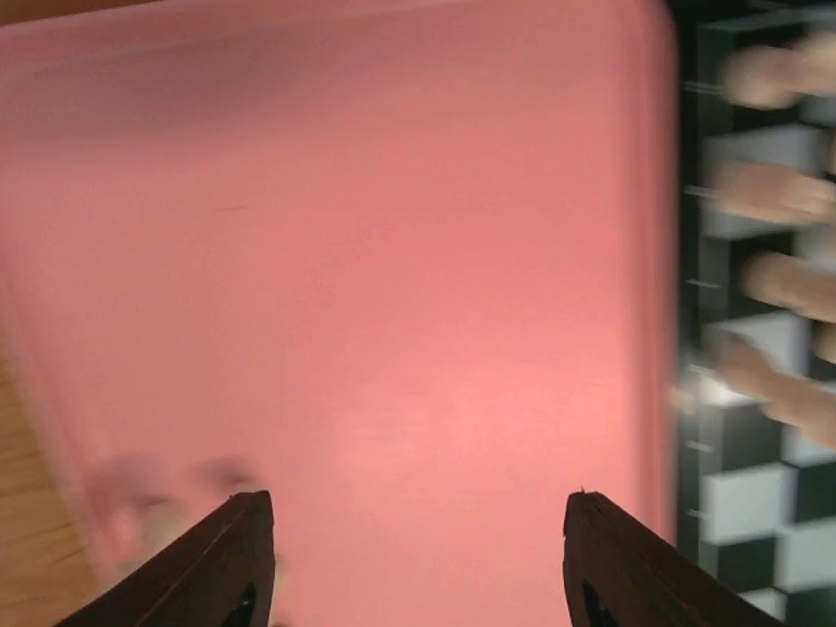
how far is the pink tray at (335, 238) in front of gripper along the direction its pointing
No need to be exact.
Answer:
approximately 0.11 metres
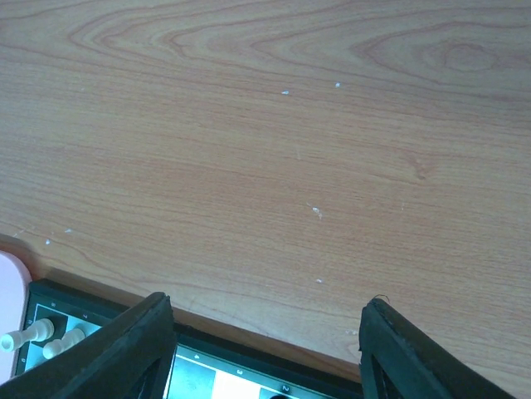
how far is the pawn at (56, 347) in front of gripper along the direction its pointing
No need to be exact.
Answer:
approximately 0.08 metres
